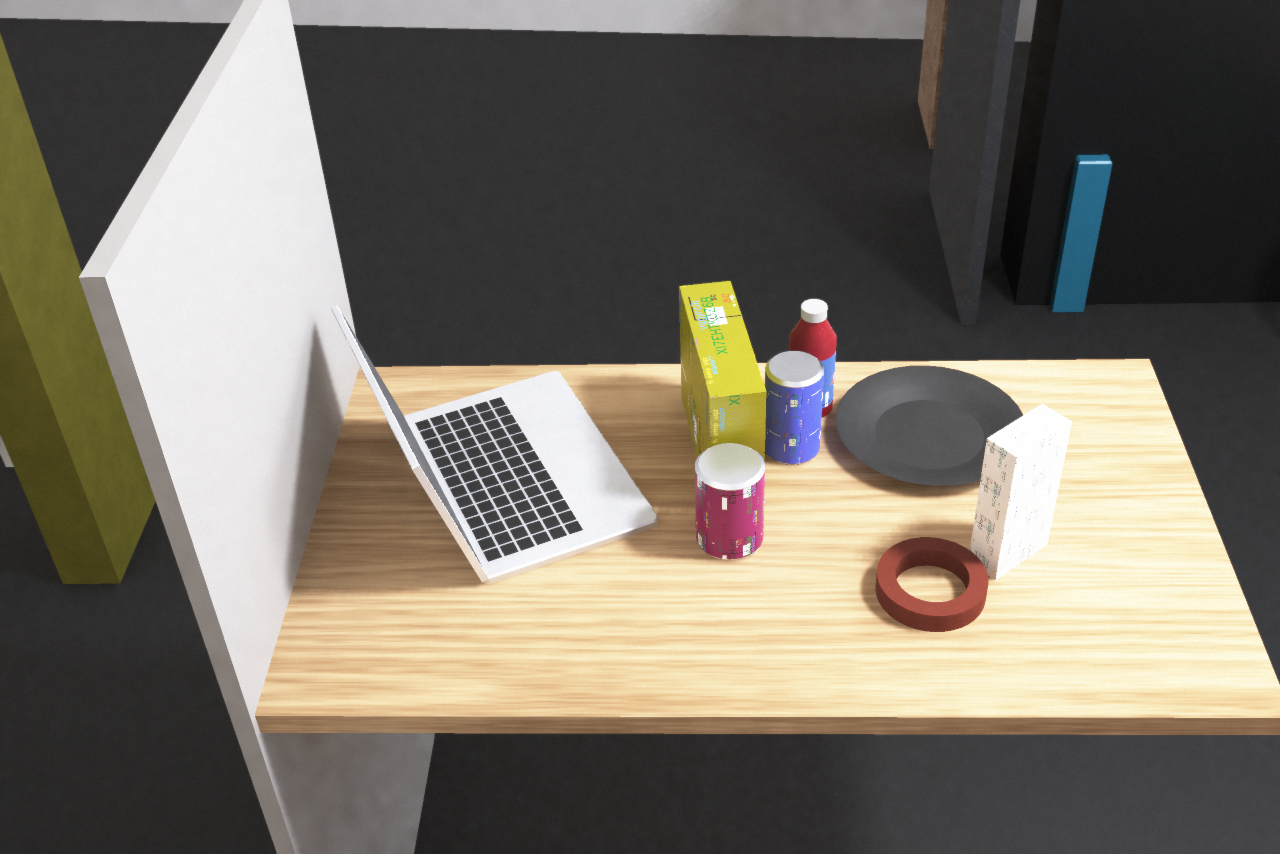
the plate at (923, 423) depth value (m) = 1.7
the laptop at (515, 471) depth value (m) = 1.7
the box at (719, 370) depth value (m) = 1.5
the spot at pixel (913, 449) depth value (m) = 1.7
